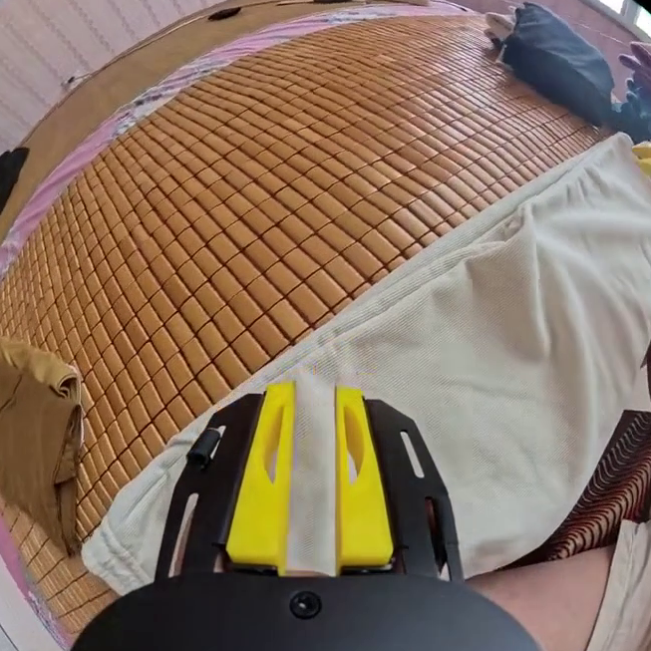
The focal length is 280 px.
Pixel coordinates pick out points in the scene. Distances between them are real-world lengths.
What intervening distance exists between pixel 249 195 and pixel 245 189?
1.3 cm

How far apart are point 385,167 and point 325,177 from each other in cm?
7.7

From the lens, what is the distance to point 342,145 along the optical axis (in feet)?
1.14

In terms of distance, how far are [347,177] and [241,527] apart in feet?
1.18

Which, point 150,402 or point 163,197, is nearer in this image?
point 150,402

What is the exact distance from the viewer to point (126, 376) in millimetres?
274

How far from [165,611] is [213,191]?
40.2 cm

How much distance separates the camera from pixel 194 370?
0.27 meters

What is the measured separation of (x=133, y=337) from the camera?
0.29 metres

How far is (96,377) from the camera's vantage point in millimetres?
279

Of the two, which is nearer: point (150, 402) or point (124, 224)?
point (150, 402)

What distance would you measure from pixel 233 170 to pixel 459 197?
0.939ft

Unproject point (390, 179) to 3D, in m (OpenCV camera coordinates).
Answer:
(0.079, -0.181, 0.323)

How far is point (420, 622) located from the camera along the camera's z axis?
1.23 inches

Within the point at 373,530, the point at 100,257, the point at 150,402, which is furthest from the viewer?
the point at 100,257

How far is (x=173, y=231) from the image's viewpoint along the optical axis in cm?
32.2

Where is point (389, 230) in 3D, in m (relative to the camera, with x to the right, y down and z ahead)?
(0.068, -0.104, 0.297)

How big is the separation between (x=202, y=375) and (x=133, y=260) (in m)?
0.20

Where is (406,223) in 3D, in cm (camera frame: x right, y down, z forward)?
(8.8, -11.4, 29.8)

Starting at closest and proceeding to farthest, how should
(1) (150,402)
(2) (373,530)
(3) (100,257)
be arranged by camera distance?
(2) (373,530) < (1) (150,402) < (3) (100,257)

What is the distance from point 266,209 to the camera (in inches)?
12.55

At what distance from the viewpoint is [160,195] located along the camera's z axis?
0.35 metres

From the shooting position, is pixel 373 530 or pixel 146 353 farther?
pixel 146 353
